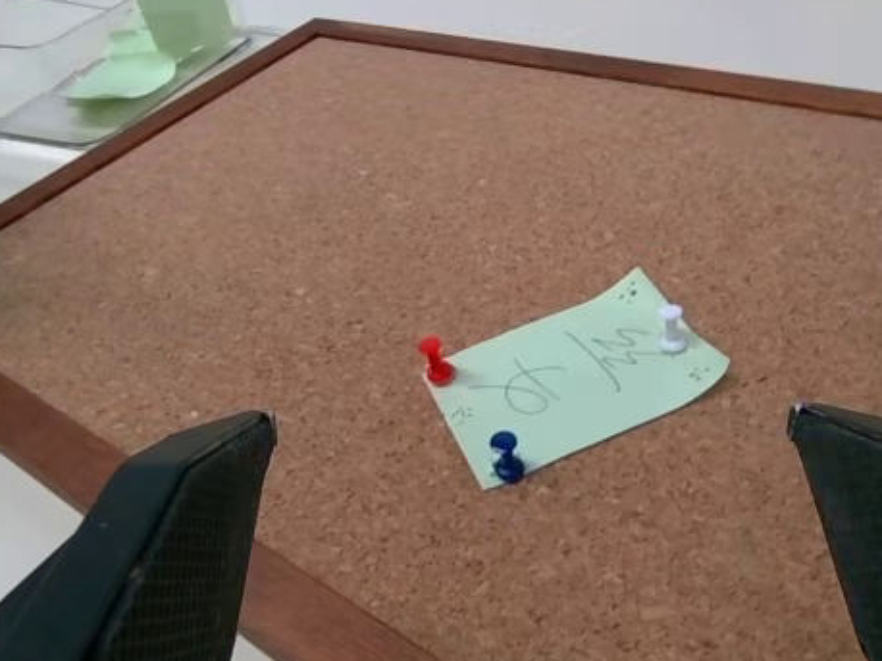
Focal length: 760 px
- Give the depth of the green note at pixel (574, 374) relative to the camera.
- The depth is 213 millimeters.
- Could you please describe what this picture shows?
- A wood-framed cork board holds a pale green piece of paper with dark scribbles and red, blue and white push pins, with dark gripper fingers at the edges and more green paper in a clear container in the background.
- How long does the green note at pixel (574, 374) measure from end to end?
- 72 millimeters.
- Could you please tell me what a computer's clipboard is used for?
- It temporarily holds copied or cut data so that it can be pasted elsewhere.
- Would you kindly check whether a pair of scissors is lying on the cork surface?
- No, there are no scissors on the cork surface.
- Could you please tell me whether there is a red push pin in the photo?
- Yes, there is.
